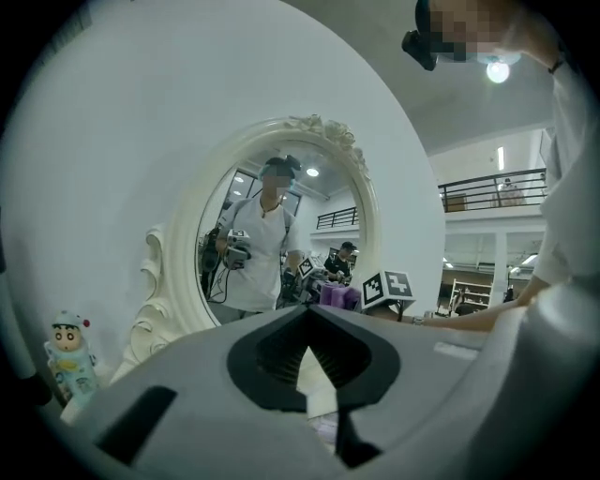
In camera coordinates, the spot at pixel (370,137) has a depth of 473 mm.
Looking through the camera, the spot at pixel (378,134) is about 509 mm away.
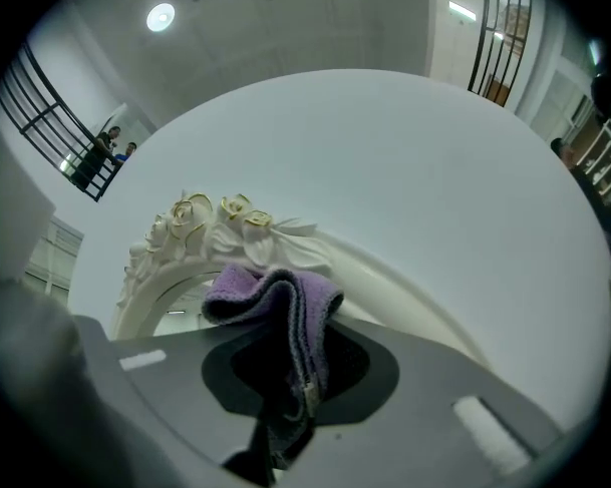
In camera coordinates, the spot at pixel (243,309) has a depth of 84 mm.
Looking through the camera, the spot at pixel (279,213) is about 121 mm away.
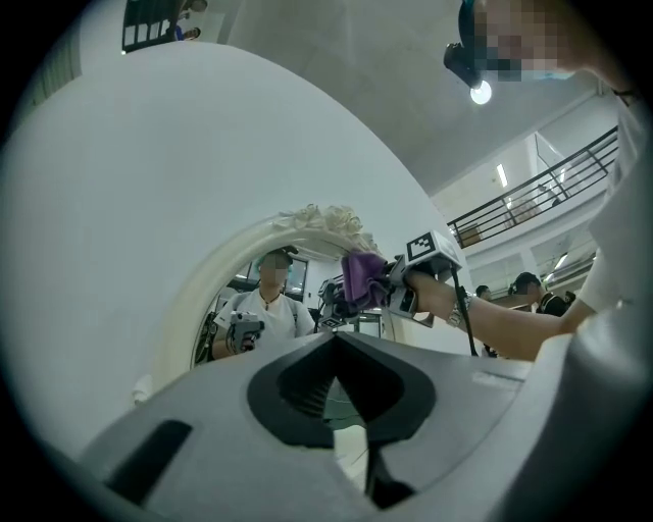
In camera coordinates, the spot at pixel (236,134) has a depth of 303 mm.
Looking through the camera, the spot at pixel (271,193) is about 304 mm away.
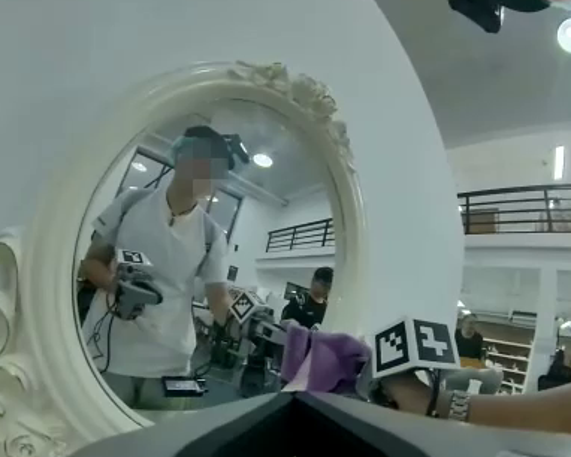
In camera coordinates, the spot at pixel (340,171) has a depth of 475 mm.
Looking through the camera, the spot at pixel (447,260) is about 1110 mm away.
